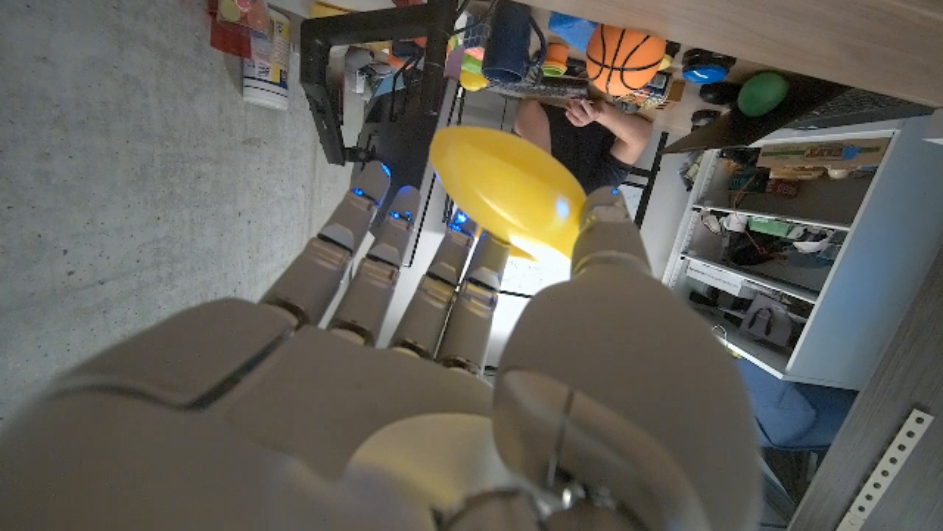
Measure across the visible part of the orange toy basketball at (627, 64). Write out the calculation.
Physical size ≈ 10.7 cm
Endpoints: (587, 53), (656, 72)
Size in the image = √((656 − 587)² + (72 − 53)²) = 72 px
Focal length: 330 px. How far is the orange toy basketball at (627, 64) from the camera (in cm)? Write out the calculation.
Depth = focal length × physical size ÷ size in the image = 330 × 10.7 ÷ 72 = 49.0 cm
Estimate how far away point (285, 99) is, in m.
0.890
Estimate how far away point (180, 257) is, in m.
0.750
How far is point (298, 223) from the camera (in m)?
1.336
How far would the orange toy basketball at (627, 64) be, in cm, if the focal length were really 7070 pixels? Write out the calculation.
Depth = focal length × physical size ÷ size in the image = 7070 × 10.7 ÷ 72 = 1050.7 cm
